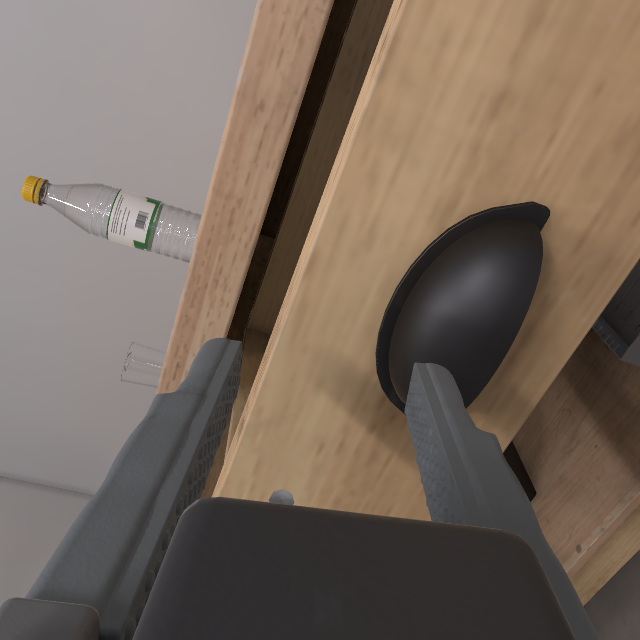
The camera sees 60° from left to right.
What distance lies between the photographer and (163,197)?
108.6 cm

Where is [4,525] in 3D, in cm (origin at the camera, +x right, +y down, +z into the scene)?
(-76.9, 50.1, 135.1)

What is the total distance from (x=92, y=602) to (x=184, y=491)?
0.030 meters

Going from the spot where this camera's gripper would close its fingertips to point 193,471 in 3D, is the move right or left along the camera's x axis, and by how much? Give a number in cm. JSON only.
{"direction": "left", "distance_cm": 2.6}

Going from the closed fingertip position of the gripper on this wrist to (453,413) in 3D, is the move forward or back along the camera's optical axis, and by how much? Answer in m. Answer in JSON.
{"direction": "back", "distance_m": 0.032}

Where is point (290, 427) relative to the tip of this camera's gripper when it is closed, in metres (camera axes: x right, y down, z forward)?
(-0.015, 0.030, 0.077)

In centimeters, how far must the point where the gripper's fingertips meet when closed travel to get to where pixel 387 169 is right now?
7.3

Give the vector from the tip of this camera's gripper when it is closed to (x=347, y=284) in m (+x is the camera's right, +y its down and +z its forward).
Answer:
(0.009, -0.030, 0.041)

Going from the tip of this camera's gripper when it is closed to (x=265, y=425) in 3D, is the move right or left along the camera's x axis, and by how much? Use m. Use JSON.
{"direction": "left", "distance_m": 0.025}

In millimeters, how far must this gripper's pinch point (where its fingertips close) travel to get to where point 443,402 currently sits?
40

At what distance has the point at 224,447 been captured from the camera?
666 mm

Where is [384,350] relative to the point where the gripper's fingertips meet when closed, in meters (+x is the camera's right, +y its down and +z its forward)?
(0.024, -0.005, 0.054)

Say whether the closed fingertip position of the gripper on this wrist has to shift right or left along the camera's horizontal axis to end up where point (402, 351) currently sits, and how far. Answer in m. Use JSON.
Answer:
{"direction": "right", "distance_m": 0.030}

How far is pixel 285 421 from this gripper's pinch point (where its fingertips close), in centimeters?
8.1

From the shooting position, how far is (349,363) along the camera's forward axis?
0.228 metres

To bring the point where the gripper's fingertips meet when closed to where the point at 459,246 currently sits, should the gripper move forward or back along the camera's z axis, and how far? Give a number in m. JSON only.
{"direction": "forward", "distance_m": 0.028}

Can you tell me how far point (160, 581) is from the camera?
4.0 centimetres

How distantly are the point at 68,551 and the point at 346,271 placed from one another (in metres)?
0.143

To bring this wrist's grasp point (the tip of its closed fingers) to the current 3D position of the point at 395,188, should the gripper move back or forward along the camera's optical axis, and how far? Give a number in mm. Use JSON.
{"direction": "forward", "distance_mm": 22}

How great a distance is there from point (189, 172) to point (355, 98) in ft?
1.855
